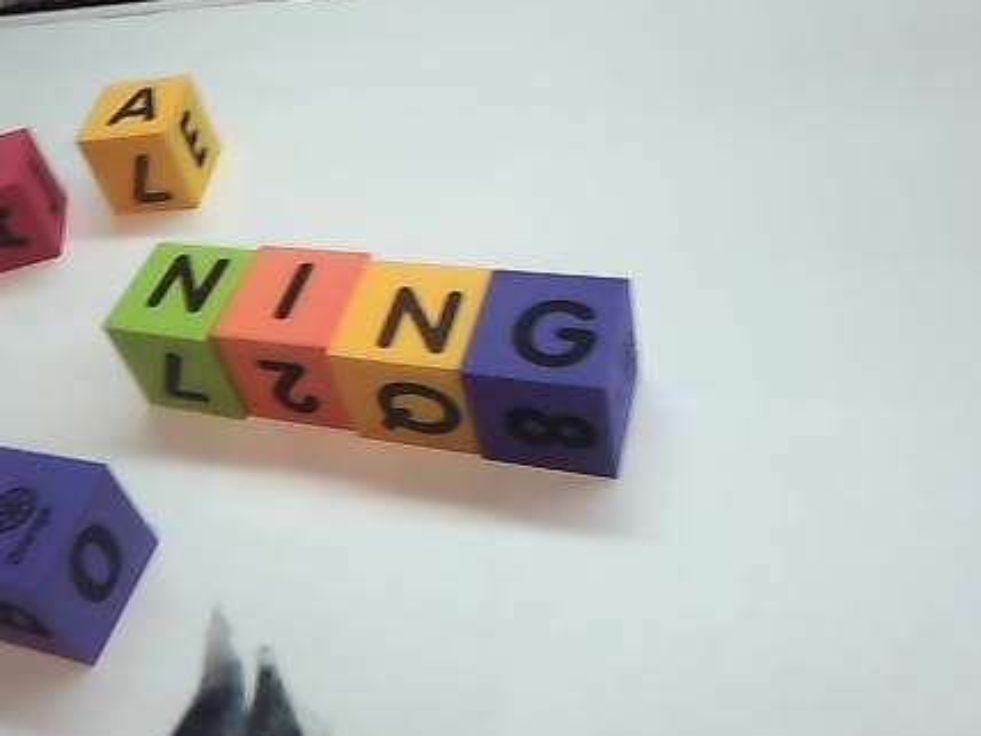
Measured sideways from the fingers, the position of the yellow block at (409, 322) is 1.1 inches to the right.
The along-axis distance from the fingertips to the purple block at (551, 351) works out to 9.2 inches.
The left/right gap between the gripper fingers and the purple block at (551, 351) measures 3.0 inches to the right.
